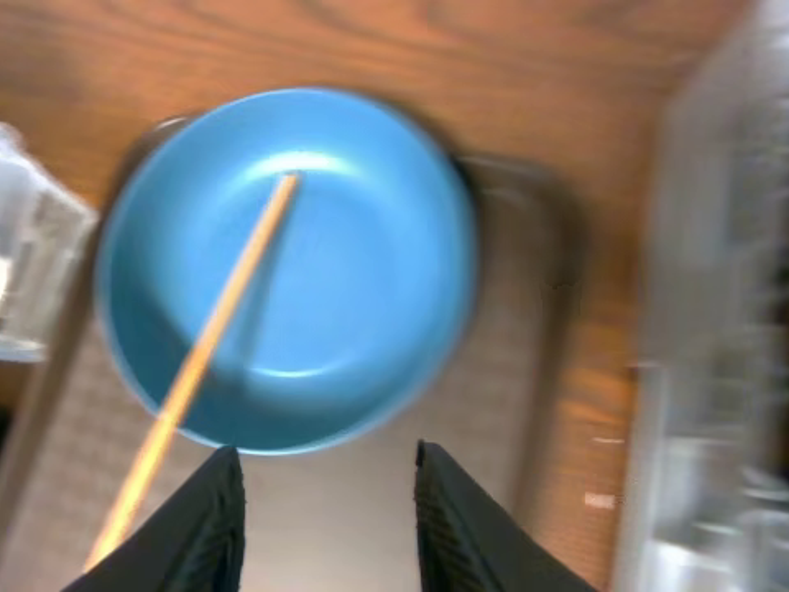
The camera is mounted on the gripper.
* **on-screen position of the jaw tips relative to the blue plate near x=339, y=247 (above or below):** below
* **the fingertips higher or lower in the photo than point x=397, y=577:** higher
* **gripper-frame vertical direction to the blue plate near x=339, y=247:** down
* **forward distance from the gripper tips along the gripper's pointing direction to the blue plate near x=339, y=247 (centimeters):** 23.5
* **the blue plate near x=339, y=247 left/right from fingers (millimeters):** right 12
